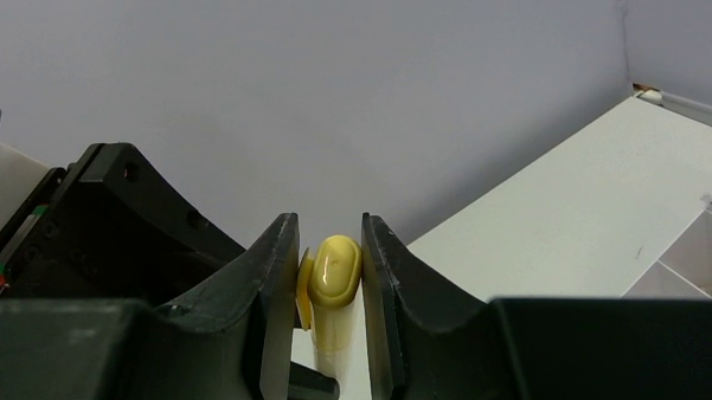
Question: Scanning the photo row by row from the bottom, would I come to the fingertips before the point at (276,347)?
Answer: no

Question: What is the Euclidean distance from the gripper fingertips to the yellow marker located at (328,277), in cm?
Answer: 2.4 centimeters

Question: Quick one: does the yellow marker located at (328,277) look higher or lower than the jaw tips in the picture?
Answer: lower

